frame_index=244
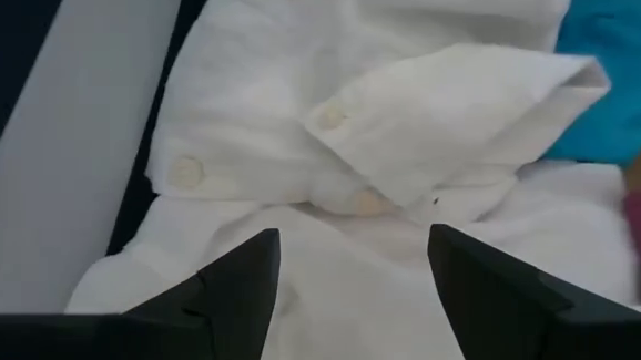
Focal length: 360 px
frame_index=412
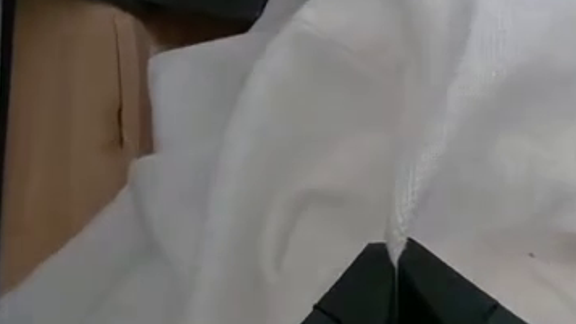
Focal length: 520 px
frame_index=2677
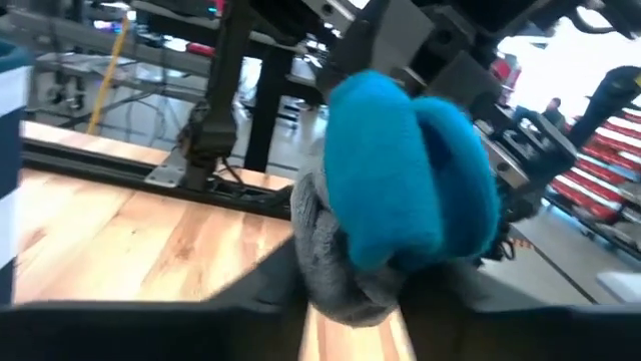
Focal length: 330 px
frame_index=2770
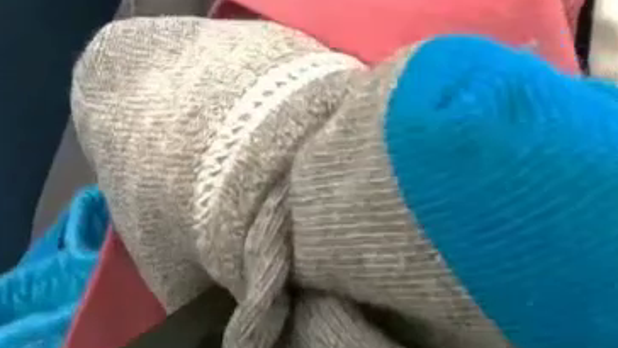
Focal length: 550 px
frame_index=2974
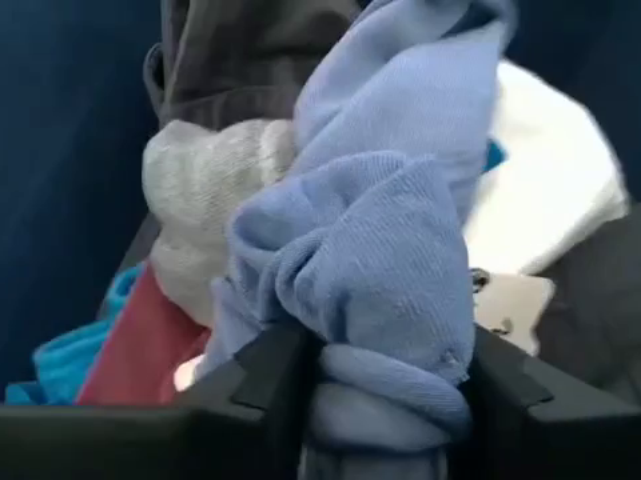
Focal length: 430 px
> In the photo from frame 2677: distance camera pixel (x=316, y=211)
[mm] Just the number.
83
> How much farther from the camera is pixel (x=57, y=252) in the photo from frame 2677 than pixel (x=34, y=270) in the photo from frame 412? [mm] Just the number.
126
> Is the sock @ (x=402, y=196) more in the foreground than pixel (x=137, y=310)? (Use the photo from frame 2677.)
no
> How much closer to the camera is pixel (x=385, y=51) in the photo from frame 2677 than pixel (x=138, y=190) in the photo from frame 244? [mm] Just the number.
32
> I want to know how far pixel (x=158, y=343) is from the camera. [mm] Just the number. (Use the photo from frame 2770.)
73
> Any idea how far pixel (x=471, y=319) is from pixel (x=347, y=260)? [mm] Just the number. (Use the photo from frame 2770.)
16
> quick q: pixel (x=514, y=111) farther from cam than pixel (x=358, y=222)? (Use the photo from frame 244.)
no
